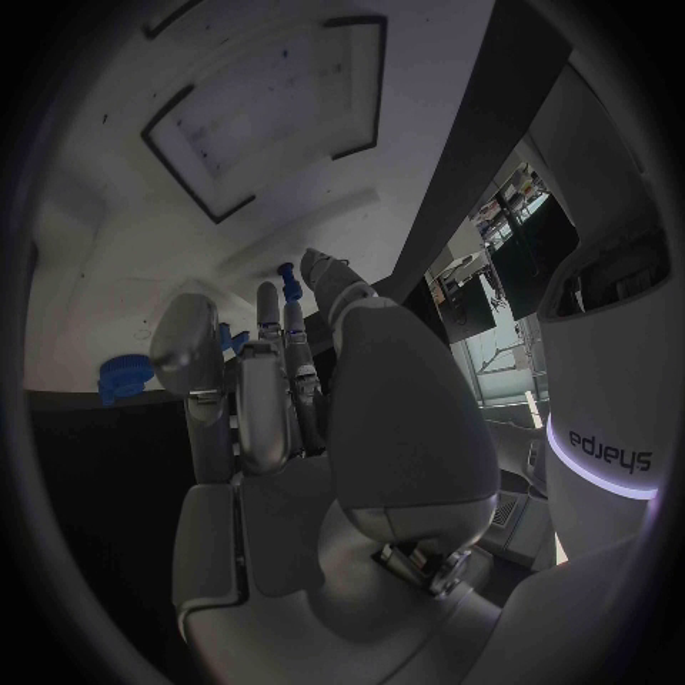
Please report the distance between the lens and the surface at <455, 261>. The z-distance from the camera to the surface at <455, 261> is 126.0 cm.
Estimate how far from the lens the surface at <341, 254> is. The z-distance from the camera to the surface at <341, 254> is 15.2 cm.
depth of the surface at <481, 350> From the viewpoint of this photo, the surface at <481, 350> is 323.1 cm away.
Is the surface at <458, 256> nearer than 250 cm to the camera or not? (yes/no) Yes.
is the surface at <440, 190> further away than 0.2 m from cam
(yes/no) No.
